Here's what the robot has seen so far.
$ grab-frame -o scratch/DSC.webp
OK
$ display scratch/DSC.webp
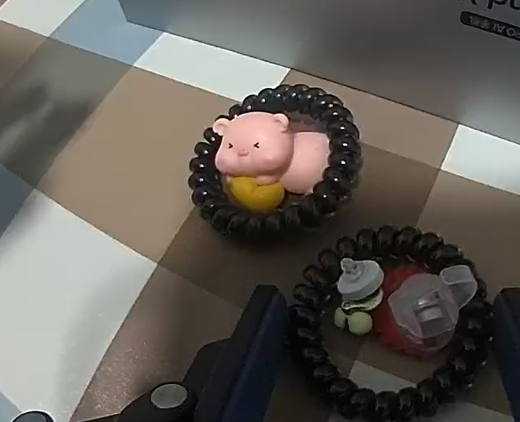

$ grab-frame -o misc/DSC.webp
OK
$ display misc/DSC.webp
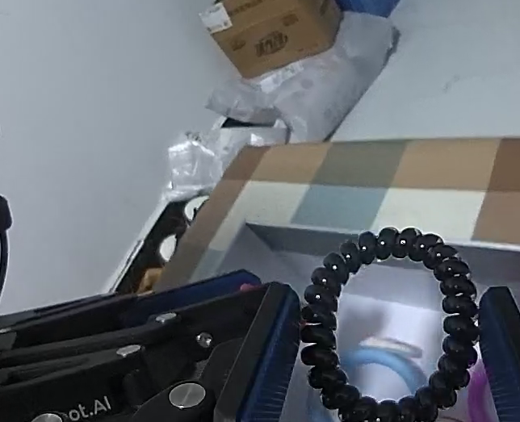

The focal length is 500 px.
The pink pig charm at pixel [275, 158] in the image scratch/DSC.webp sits 13.2 centimetres from the camera.
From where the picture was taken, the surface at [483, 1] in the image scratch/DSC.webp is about 10.4 centimetres away.
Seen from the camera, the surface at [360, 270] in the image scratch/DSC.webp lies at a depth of 11.8 centimetres.
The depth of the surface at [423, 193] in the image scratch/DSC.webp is 13.7 centimetres.
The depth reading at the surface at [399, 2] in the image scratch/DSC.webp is 11.9 centimetres.
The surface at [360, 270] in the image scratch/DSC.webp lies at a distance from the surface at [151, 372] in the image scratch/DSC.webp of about 6.3 centimetres.
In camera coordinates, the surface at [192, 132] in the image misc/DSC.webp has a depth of 119.7 centimetres.
